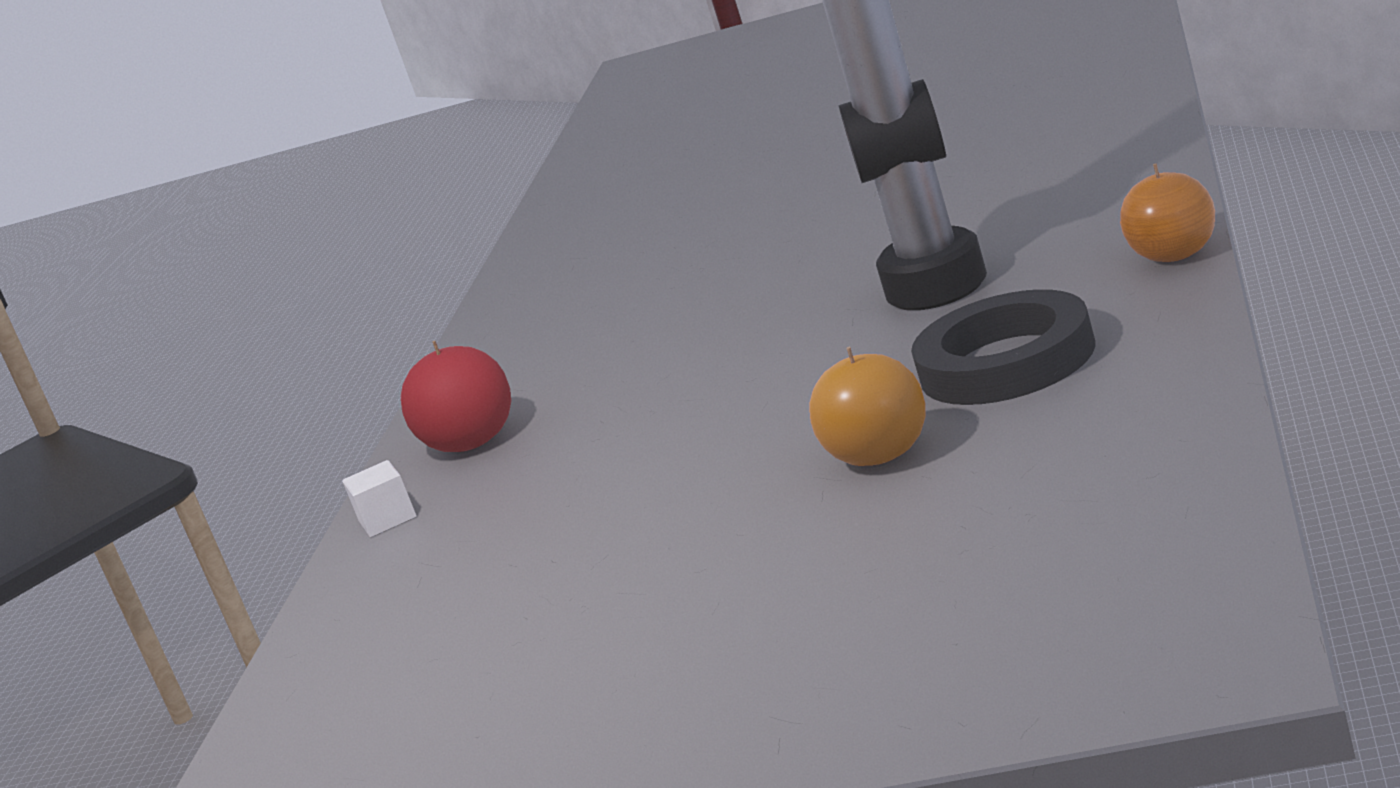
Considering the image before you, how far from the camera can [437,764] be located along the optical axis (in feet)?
3.882

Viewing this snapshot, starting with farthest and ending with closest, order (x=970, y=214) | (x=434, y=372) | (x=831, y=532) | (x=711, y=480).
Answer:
(x=970, y=214)
(x=434, y=372)
(x=711, y=480)
(x=831, y=532)

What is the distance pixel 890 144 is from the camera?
4.948 feet

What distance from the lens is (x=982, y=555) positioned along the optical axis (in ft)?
3.964

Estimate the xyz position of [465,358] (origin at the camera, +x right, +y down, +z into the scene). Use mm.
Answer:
(-165, -25, 1548)

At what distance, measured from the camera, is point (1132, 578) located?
113.8cm

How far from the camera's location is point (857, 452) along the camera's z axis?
1.324 metres

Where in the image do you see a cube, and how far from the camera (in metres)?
(379, 498), 1.481 metres

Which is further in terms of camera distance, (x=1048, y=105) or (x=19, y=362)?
(x=19, y=362)

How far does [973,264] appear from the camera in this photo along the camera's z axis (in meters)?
1.548

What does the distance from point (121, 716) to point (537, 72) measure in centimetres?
281.4

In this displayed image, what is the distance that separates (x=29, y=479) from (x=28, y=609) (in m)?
0.932

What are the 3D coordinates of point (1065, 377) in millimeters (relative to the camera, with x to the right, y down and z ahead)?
(229, -10, 1381)

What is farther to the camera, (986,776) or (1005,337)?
(1005,337)

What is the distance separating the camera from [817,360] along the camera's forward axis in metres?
1.529

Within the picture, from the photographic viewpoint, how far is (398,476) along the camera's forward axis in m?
1.481

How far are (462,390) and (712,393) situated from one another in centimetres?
17.4

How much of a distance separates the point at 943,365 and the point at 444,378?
361mm
